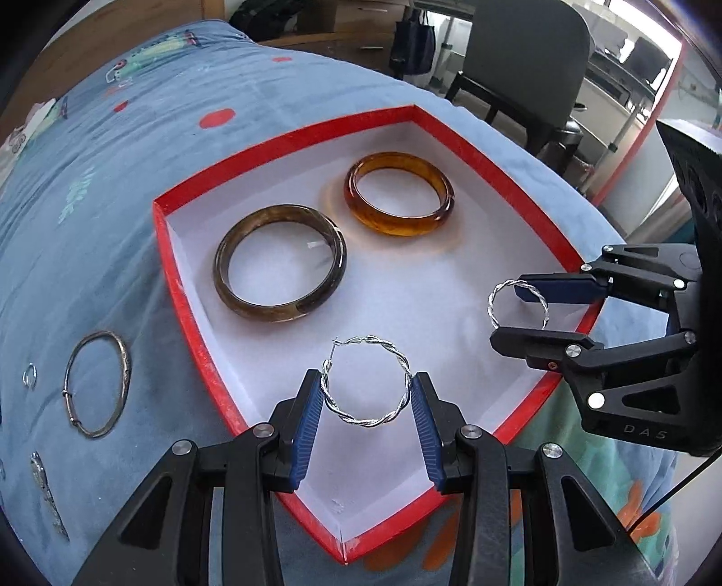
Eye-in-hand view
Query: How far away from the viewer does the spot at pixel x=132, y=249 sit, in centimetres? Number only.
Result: 14
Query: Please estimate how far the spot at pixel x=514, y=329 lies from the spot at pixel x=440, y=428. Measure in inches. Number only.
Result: 3
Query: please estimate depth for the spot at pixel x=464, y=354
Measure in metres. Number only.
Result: 0.14
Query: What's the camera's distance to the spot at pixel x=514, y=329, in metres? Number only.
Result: 0.13
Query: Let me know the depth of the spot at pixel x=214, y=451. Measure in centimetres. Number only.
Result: 7
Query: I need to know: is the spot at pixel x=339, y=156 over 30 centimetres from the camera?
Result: no
